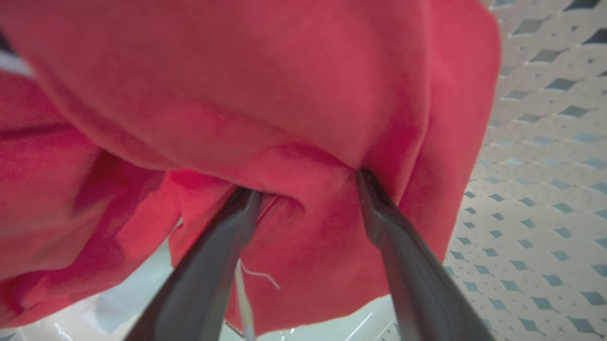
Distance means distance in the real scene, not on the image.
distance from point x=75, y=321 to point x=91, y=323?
9 mm
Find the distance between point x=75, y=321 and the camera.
125 mm
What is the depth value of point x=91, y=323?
131 mm
